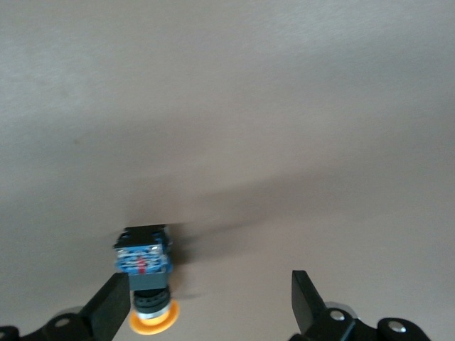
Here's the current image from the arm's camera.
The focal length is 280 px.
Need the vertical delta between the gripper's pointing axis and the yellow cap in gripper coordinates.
down: 6.2cm
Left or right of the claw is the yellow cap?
left
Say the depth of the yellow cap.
approximately 21.4cm
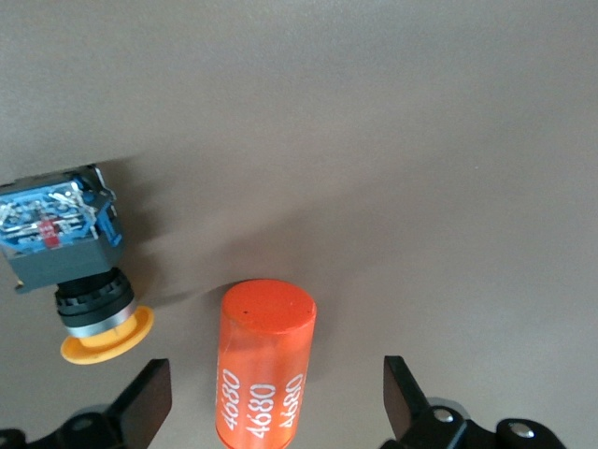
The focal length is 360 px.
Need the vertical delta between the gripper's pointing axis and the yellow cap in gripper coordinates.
up: 1.1cm
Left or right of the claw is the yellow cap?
left
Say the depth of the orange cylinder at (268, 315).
approximately 16.5cm
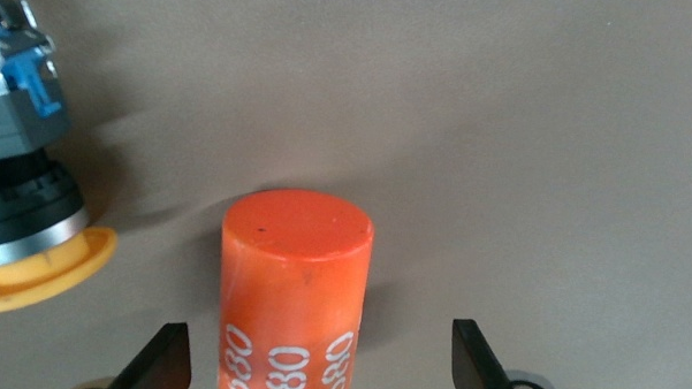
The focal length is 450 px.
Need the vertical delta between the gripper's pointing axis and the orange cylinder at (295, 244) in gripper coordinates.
up: 4.3cm
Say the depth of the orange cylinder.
approximately 12.3cm
